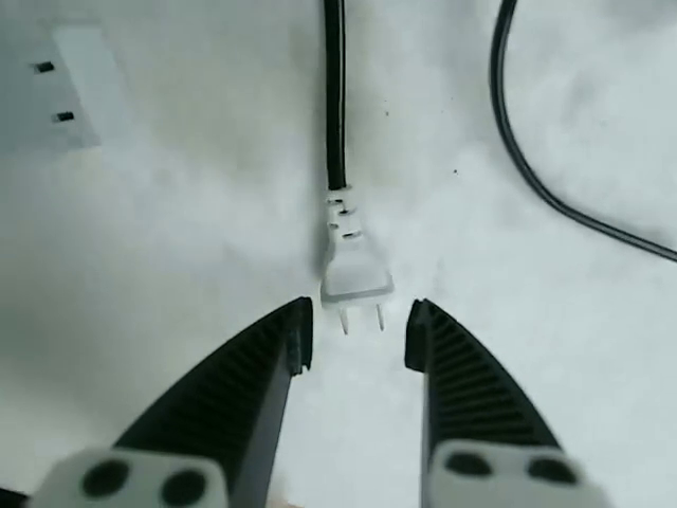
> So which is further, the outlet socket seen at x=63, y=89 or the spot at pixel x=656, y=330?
spot at pixel x=656, y=330
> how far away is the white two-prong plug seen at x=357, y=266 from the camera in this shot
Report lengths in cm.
15.6
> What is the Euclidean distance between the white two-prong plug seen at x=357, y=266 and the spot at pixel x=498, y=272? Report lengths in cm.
4.7
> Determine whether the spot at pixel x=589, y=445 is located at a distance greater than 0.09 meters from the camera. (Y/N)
Y
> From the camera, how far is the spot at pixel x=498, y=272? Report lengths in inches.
6.2
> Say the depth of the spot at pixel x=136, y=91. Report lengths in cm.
13.6
